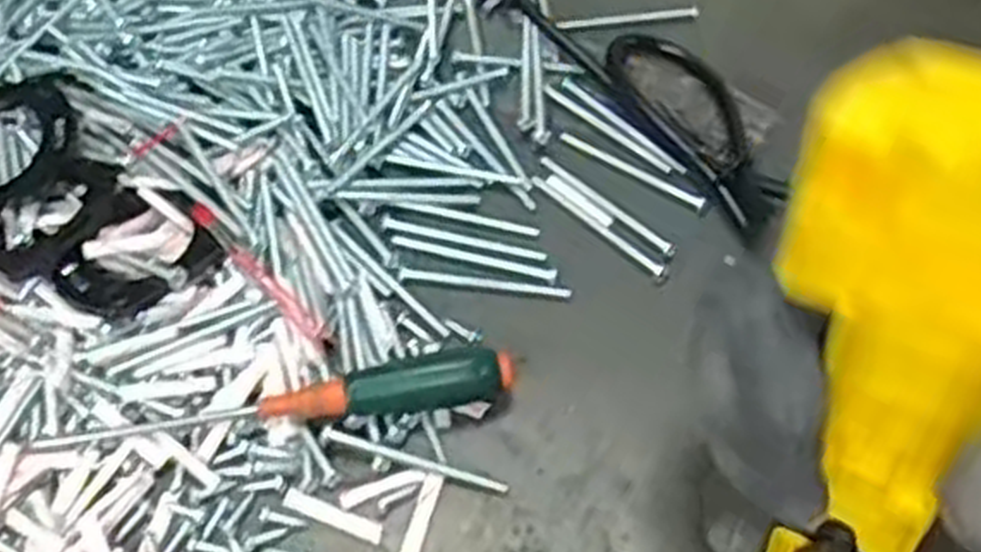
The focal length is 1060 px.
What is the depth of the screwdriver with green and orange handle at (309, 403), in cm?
32.1
